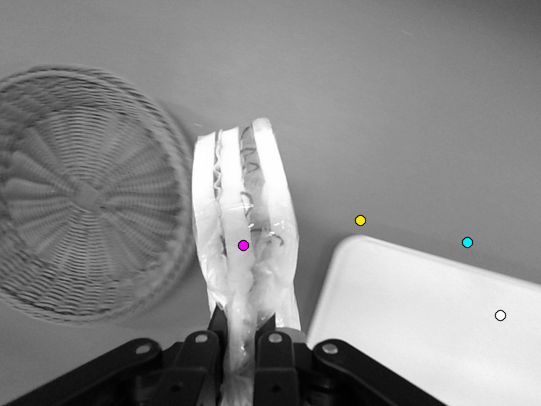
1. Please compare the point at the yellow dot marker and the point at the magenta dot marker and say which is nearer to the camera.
The nearer one is the point at the magenta dot marker.
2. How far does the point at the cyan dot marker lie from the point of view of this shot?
It's roughly 41.9 cm from the lens.
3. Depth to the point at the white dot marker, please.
I'd estimate 42.9 cm.
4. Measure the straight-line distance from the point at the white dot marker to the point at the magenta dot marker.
Straight line: 43.8 cm.
